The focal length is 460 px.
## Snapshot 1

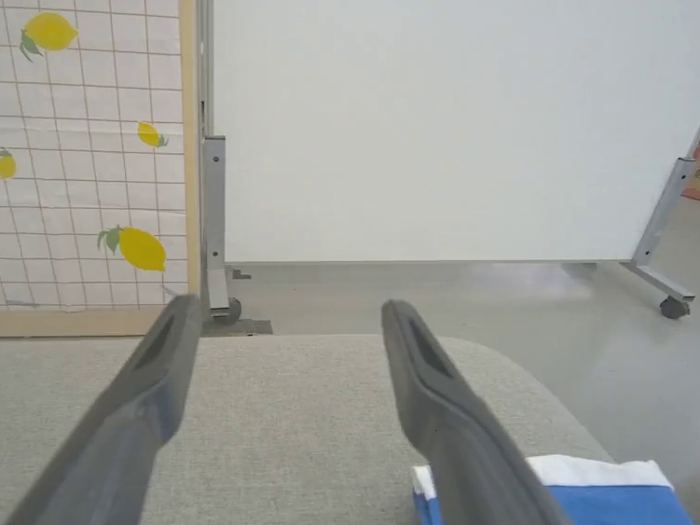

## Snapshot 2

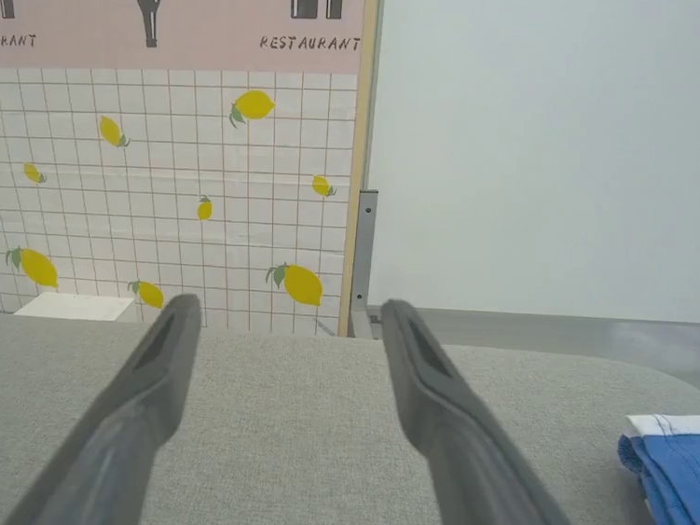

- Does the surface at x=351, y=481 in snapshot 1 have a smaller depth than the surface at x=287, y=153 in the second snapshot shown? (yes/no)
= Yes
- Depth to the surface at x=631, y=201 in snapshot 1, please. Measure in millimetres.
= 1204
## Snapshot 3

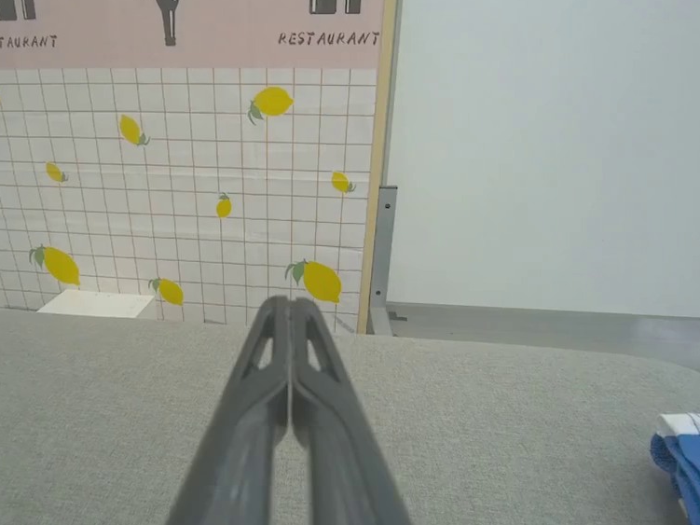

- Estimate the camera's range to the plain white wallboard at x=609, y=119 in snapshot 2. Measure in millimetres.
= 1008
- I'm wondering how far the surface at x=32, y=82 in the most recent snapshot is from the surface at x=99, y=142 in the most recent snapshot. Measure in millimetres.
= 169
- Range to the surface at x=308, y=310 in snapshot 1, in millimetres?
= 1050
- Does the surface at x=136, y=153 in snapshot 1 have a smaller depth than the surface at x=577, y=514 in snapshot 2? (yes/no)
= No
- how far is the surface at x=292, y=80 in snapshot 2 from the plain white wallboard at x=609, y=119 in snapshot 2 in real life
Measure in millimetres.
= 645
